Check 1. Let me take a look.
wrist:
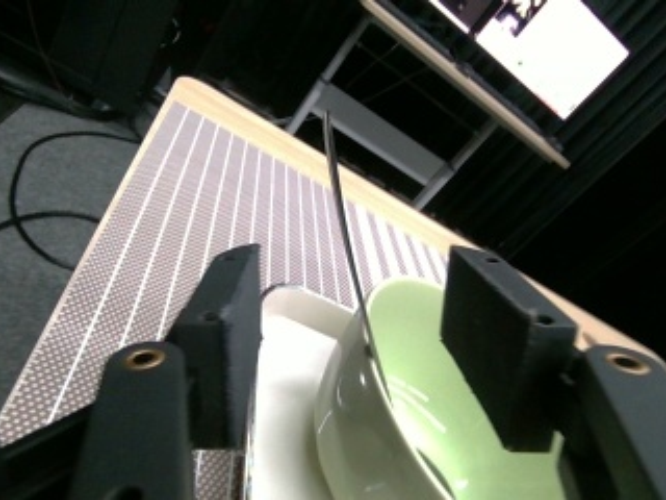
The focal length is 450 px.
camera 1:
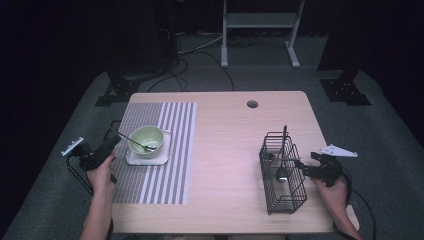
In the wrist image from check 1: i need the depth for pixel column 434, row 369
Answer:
0.23 m
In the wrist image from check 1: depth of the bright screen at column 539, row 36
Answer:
1.85 m
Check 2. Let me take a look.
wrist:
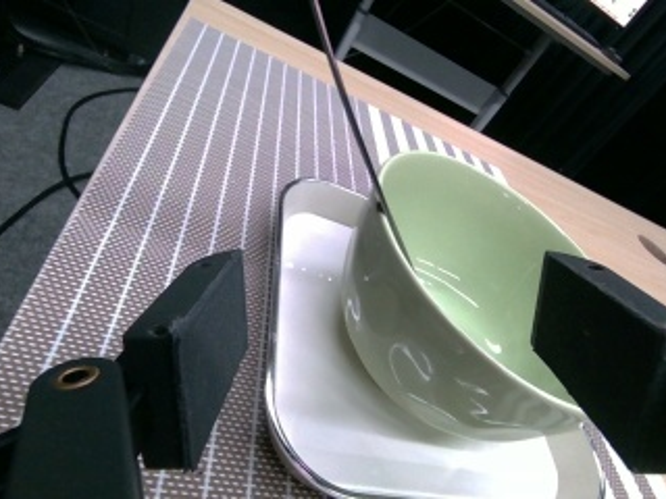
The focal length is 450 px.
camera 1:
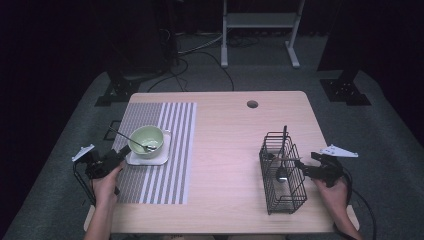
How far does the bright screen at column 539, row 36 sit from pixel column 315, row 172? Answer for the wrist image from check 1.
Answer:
1.85 m
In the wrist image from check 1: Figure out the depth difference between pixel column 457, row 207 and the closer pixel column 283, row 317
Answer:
2.40 m
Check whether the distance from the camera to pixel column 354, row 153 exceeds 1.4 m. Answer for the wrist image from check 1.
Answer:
Yes
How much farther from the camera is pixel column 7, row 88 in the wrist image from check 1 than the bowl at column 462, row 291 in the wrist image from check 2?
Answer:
1.02 m
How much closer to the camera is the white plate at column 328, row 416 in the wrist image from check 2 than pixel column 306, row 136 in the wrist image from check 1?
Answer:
2.23 m
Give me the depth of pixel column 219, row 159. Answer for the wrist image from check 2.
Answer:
0.24 m
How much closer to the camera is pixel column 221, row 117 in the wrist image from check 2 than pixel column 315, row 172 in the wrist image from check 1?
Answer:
0.14 m
